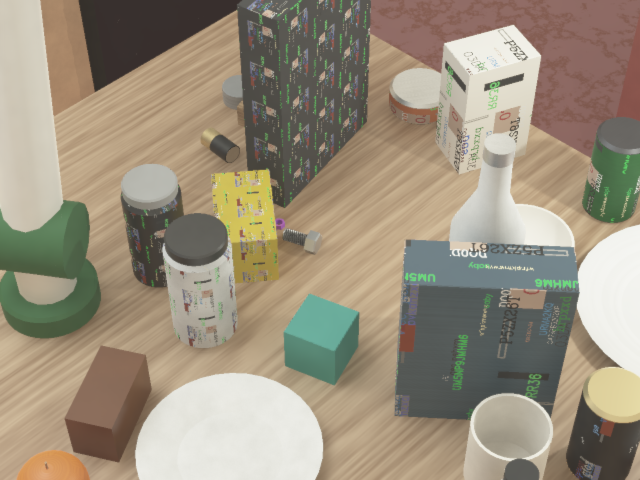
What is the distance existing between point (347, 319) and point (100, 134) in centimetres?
49.8

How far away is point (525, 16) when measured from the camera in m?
3.01

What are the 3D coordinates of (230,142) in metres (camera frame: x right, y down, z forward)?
(-0.116, -0.126, 1.548)

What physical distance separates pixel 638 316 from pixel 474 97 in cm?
32.6

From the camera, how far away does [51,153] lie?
1.24 m

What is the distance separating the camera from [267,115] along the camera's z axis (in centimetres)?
140.3

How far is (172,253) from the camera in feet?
4.08

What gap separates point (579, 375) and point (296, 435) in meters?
0.32

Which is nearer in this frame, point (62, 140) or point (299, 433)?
point (299, 433)

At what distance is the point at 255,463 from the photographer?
123.5 centimetres

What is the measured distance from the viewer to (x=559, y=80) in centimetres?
283.0

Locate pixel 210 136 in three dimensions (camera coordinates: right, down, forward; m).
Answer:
(-0.142, -0.135, 1.556)

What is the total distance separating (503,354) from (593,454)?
13.1 cm

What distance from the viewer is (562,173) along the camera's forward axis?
154.2 cm

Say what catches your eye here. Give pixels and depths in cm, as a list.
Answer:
- jar (200, 280): 125.6 cm
- bolt (304, 240): 143.6 cm

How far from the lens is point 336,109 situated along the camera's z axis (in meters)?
1.51

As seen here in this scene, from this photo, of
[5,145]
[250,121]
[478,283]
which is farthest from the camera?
[250,121]

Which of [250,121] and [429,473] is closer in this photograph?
[429,473]
